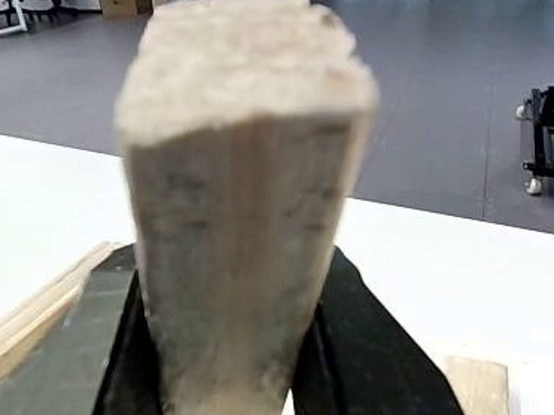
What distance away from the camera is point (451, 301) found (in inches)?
13.44

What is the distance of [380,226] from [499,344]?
13.7cm

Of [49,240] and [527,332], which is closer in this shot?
[527,332]

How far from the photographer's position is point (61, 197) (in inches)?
19.06

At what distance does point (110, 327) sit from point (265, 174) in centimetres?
3.2

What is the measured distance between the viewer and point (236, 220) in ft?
0.174

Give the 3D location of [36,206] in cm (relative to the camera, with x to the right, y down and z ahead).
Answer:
(-26.7, -0.2, 47.2)

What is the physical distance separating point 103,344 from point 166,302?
11 millimetres

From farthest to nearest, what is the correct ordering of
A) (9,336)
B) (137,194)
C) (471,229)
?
(471,229) → (9,336) → (137,194)

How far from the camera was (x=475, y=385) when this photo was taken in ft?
0.866

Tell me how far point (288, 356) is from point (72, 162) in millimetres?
556

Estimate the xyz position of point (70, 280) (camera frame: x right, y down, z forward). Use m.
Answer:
(-0.166, 0.059, 0.346)

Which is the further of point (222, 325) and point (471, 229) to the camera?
point (471, 229)

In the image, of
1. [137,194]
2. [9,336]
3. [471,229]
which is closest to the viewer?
[137,194]

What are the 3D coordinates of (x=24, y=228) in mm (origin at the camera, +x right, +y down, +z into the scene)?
(-260, 21, 437)

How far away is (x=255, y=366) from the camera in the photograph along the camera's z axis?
0.069 m

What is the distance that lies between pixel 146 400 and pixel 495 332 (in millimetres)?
303

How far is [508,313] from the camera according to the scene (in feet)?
1.087

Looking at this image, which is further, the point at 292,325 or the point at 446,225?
the point at 446,225

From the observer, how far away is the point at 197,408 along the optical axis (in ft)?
0.242

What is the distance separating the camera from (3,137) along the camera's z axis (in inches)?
24.75

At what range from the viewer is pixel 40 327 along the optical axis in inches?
12.28
